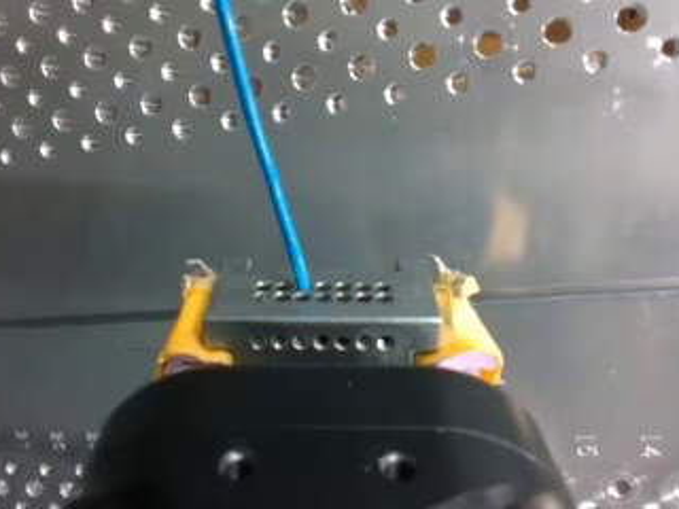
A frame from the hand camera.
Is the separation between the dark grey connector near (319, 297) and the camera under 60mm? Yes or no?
No.
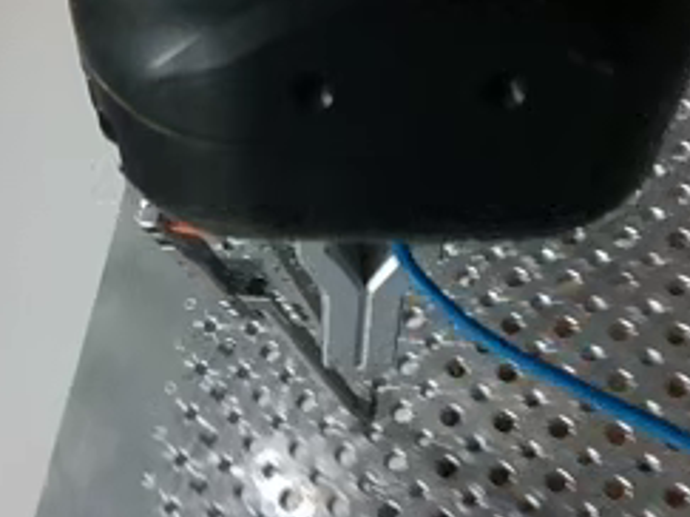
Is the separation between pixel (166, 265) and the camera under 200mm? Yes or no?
No.
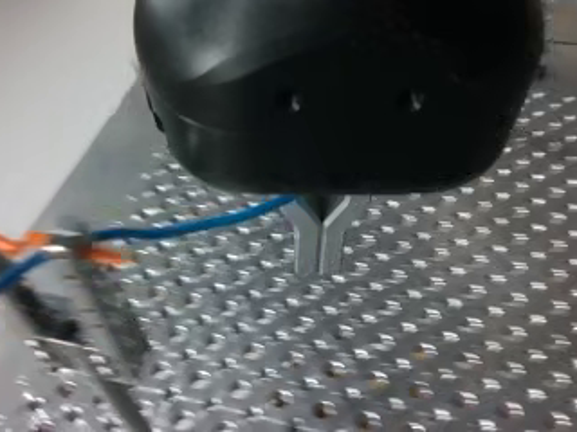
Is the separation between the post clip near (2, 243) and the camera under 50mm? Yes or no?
No.
